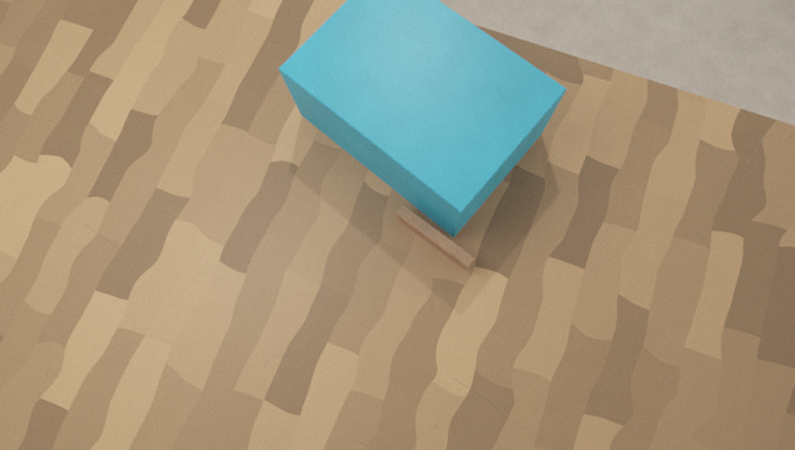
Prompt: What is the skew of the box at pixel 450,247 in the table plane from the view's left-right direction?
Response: approx. 38°

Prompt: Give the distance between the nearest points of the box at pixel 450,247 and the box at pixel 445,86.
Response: approx. 0.8cm

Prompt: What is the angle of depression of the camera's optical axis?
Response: approx. 75°

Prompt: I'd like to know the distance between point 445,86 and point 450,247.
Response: approx. 13.7cm

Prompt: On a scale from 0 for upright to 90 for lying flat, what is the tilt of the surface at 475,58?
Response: approx. 90°

